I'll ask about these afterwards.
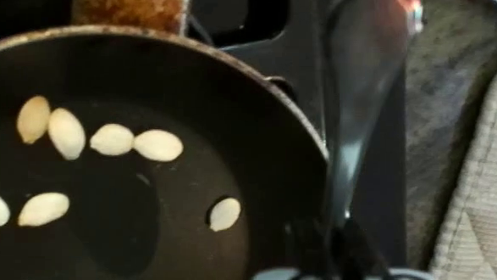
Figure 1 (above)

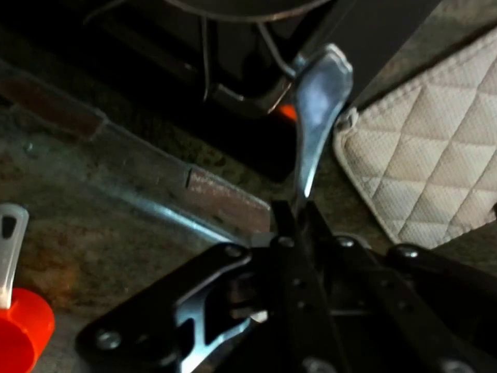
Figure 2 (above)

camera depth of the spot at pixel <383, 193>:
41.8cm
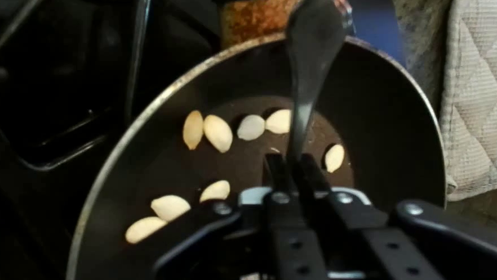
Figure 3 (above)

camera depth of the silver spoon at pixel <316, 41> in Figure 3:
14.1cm
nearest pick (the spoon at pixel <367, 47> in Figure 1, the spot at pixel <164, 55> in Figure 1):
the spoon at pixel <367, 47> in Figure 1
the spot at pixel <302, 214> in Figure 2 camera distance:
16.0cm
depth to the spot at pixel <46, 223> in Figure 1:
24.2cm
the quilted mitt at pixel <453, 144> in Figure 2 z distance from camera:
38.9cm
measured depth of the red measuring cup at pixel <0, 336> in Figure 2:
24.0cm
